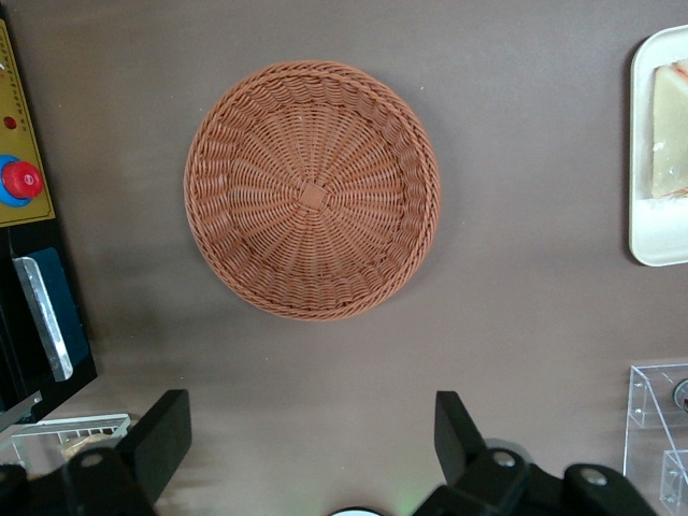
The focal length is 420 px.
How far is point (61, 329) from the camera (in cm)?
50.8
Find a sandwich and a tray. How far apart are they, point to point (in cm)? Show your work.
Sandwich: pixel (669, 134), depth: about 47.0 cm
Tray: pixel (656, 242), depth: about 50.3 cm
Offset in the image plane: about 12.0 cm
Depth offset = 50.3 - 47.0 = 3.3 cm
Total distance = sqrt(offset in the image plane^2 + depth offset^2) = sqrt(12.0^2 + 3.3^2) = 12.4 cm
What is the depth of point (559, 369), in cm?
56.4
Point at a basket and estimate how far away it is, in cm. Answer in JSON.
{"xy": [312, 190], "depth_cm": 51.1}
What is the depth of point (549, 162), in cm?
49.3
